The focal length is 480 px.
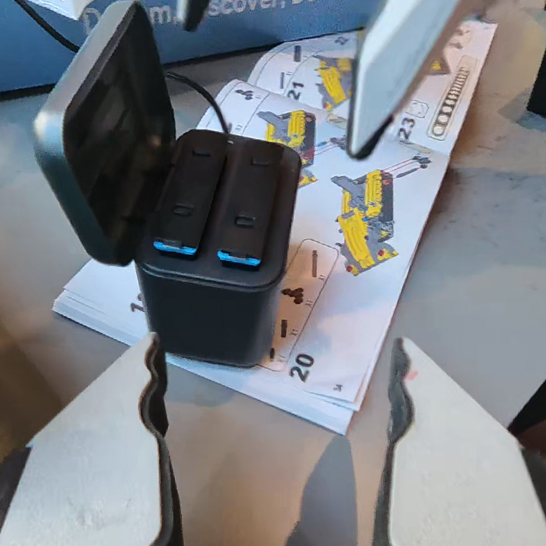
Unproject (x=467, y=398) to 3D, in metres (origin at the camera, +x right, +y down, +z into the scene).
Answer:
(0.043, 0.028, 0.100)

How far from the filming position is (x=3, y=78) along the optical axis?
11.01 inches

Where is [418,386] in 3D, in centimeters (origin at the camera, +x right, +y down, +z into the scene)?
(3.3, 2.7, 10.4)

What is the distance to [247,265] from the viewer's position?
153 mm

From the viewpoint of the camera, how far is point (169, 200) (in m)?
0.161

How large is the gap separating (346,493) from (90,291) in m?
0.131

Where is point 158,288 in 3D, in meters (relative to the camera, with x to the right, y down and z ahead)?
(-0.036, 0.007, 0.153)

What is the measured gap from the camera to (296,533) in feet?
0.472

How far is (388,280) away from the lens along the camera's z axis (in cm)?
22.4

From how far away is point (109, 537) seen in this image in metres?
0.066

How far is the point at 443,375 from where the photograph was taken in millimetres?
108

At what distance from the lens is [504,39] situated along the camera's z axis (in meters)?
0.415

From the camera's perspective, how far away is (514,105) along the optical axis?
349mm
